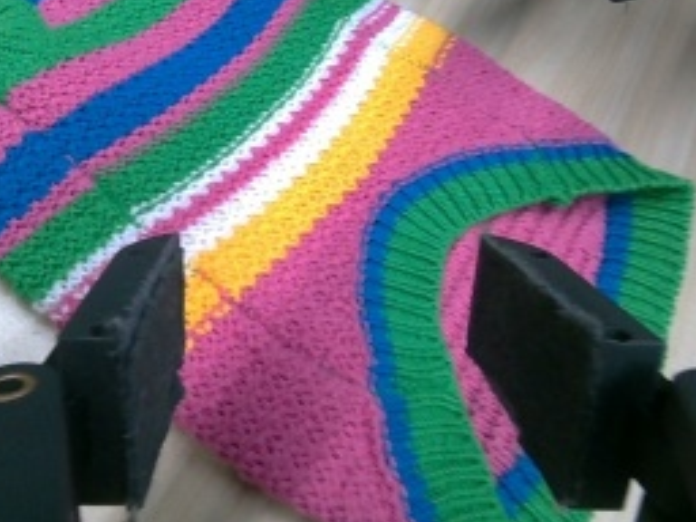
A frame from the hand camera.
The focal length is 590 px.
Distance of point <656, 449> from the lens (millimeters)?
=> The range from the camera to point <656, 449> is 74 mm.
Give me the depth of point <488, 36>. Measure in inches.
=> Relative to the camera, point <488, 36> sits at a depth of 9.2 in.
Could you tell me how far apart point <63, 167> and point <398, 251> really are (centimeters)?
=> The Euclidean distance from point <63, 167> to point <398, 251> measures 9.1 cm.
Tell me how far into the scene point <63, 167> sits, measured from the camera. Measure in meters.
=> From where the picture was taken, point <63, 167> is about 0.142 m away.
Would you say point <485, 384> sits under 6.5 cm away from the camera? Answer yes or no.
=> No.
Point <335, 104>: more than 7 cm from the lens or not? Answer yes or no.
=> Yes.
